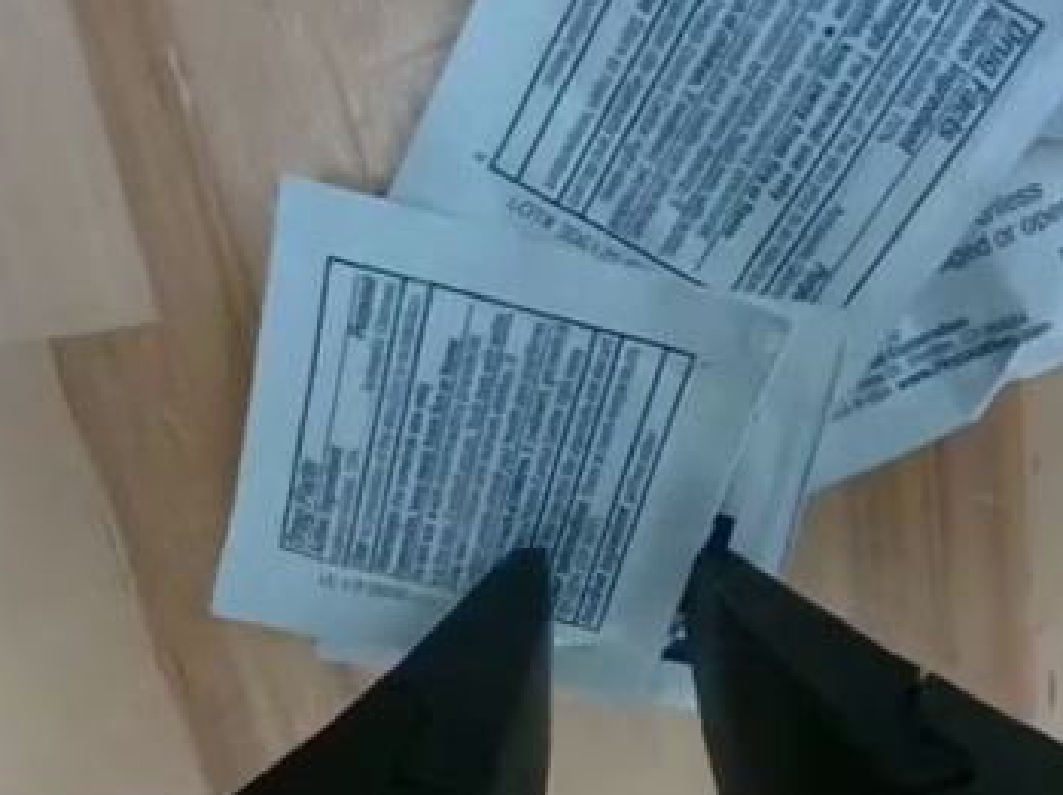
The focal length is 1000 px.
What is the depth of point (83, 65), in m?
0.097
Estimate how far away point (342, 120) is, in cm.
9.7
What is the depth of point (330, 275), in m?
0.100
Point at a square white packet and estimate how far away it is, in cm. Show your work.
Location: (491, 440)
Edges: (249, 399), (709, 521)
Apparent span = √((709 - 249)² + (521 - 399)²) = 476 px
Actual span ≈ 5.0 cm
Depth = focal length × actual span / apparent span = 1000 × 5.0 / 476 = 10.5 cm
